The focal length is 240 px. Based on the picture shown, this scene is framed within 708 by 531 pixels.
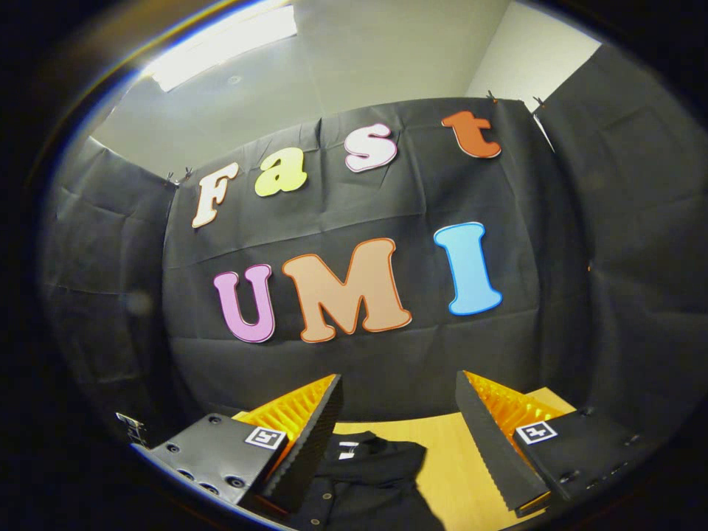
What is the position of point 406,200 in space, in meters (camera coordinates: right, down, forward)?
(0.158, -0.232, 0.722)

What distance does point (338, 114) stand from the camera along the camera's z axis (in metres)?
0.851

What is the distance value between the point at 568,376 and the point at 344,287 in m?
0.876

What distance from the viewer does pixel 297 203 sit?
813 mm

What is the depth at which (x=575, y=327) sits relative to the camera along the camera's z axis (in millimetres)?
536

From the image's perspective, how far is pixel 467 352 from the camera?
609mm

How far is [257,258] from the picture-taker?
807 millimetres

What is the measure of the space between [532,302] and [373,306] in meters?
0.491

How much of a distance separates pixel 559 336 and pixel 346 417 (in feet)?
2.543

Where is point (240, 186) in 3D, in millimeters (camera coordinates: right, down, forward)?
(-483, -378, 895)

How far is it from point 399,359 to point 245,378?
0.580 m

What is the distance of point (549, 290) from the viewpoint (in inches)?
22.79

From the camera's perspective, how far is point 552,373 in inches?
21.01

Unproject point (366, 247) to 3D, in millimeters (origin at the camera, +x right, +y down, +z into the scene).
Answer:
(38, -62, 721)

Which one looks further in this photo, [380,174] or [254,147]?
[254,147]

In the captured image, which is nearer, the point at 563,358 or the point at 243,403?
the point at 563,358

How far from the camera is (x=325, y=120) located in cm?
86.0

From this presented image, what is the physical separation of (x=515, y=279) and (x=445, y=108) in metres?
0.812

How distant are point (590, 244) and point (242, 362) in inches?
53.18

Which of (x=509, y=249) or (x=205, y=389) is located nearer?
(x=509, y=249)

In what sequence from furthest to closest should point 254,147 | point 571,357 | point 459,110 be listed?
point 254,147
point 459,110
point 571,357

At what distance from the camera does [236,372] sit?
2.505ft

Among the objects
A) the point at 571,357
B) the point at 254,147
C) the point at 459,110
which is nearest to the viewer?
the point at 571,357
